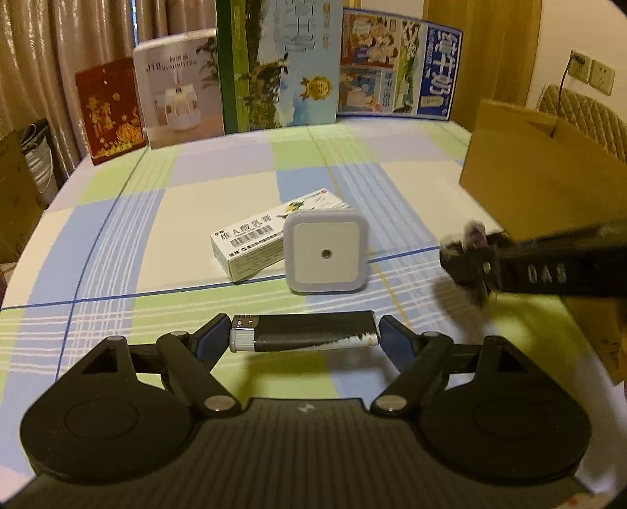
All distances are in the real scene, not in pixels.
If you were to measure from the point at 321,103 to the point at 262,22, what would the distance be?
0.181 metres

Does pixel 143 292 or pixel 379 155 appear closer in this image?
pixel 143 292

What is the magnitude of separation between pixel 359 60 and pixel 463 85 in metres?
0.378

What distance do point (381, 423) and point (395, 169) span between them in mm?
379

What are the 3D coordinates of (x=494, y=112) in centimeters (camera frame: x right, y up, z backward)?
(21.9, 15.7, -26.2)

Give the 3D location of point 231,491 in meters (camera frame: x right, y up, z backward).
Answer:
(-0.012, -0.041, -0.035)

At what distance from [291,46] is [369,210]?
30.2 centimetres

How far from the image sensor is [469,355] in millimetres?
84

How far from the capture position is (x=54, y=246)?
0.261 meters

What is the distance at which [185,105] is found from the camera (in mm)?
403

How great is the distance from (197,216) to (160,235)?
1.82 inches

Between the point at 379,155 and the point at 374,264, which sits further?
the point at 379,155

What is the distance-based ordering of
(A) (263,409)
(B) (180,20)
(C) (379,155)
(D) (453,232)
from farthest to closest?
(B) (180,20) > (C) (379,155) > (D) (453,232) > (A) (263,409)

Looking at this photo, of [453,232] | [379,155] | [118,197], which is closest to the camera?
[453,232]

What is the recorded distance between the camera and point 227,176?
1.193 feet

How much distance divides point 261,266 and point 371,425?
201mm

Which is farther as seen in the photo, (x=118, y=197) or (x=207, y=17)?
(x=207, y=17)

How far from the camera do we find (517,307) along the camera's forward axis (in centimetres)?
21.6

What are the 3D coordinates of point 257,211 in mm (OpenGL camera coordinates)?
(-52, 39, -309)

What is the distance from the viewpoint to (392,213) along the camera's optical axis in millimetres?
312

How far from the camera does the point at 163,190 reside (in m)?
0.342

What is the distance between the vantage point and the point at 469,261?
16.3 centimetres

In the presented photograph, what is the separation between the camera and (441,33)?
0.425 metres
